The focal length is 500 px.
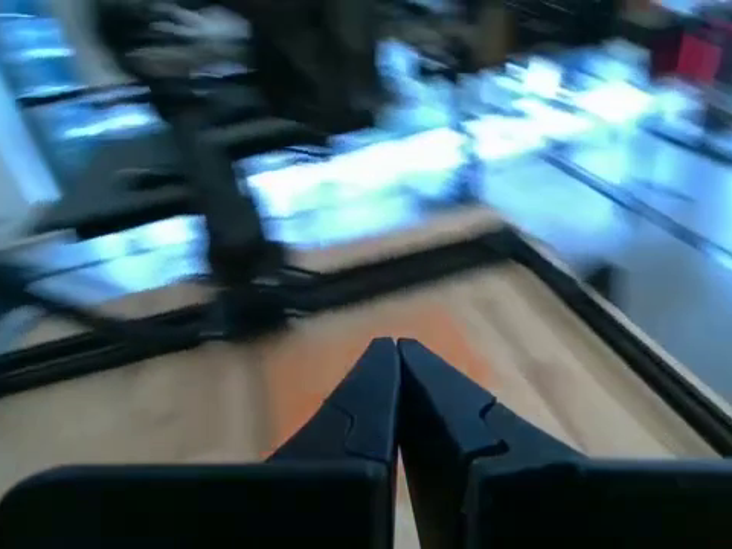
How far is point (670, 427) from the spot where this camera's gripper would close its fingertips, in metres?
0.42

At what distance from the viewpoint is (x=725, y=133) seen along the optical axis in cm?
306.0

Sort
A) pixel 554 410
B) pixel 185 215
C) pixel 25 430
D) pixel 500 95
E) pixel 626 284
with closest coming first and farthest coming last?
1. pixel 554 410
2. pixel 25 430
3. pixel 185 215
4. pixel 626 284
5. pixel 500 95

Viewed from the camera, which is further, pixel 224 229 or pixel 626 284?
pixel 626 284

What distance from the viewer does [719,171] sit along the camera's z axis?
2.69m

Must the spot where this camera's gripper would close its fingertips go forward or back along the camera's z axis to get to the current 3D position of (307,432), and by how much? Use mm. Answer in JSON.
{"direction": "back", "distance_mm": 44}

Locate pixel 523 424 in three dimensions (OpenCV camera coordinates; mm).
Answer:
(22, 21, 68)

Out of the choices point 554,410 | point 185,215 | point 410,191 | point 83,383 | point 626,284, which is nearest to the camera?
point 554,410

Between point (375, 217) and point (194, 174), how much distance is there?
2232mm

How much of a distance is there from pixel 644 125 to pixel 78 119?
12.394 ft

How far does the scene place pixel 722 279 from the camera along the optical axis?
1926mm

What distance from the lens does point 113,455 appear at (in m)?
0.50

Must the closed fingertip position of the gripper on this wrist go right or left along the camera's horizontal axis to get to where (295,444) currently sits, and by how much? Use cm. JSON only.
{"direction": "left", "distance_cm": 1.7}

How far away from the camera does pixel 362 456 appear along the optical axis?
59mm

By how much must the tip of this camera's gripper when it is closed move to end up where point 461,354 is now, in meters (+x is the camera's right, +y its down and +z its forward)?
(0.096, 0.069, 0.435)

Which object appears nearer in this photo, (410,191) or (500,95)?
(410,191)

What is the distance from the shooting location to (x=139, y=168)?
1044mm

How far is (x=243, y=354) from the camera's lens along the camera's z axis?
60.3 cm

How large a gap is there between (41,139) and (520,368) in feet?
12.15

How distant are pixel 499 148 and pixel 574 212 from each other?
1019 mm

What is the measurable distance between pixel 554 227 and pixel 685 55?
1.29 meters

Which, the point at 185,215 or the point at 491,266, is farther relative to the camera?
the point at 185,215

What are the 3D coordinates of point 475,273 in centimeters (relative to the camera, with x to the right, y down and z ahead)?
(14.7, -0.1, 67.3)

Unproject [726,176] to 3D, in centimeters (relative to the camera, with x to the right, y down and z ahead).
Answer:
(190.5, -52.0, 264.1)

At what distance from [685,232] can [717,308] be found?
57.1 cm

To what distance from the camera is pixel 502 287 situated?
636mm

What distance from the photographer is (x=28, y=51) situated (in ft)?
9.81
